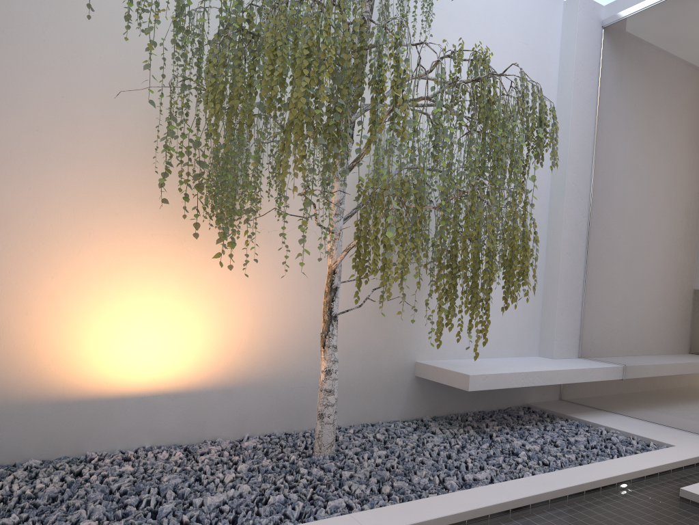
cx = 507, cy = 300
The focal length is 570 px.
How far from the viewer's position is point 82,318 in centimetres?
290

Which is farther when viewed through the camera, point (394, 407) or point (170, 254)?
point (394, 407)

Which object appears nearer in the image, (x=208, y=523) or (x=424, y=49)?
(x=208, y=523)

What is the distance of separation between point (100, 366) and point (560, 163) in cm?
339

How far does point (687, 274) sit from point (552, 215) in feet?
4.16

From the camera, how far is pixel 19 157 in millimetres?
2714

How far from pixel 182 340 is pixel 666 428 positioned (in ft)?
10.3

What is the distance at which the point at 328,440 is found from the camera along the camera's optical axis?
311 cm

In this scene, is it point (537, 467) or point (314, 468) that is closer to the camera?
point (314, 468)

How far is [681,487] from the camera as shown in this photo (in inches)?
117

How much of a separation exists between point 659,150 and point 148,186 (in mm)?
3315

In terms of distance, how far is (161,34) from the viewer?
3.04m

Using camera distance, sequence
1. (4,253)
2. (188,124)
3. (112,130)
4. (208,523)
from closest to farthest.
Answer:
(208,523), (4,253), (112,130), (188,124)

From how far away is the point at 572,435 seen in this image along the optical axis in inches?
152

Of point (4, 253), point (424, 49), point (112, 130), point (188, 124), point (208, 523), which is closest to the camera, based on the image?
point (208, 523)

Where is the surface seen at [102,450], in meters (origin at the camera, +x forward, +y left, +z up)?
(2.98, 2.11, -0.77)

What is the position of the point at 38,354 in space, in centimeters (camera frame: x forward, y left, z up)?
(280, 230, -26)

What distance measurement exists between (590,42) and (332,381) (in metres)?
3.42

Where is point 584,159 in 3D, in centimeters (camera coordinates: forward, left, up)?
(477, -59, 118)

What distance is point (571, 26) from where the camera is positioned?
15.4 ft

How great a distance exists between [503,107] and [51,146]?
2.23 m

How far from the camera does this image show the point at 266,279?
3436 mm

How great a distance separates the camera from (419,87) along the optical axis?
13.1ft
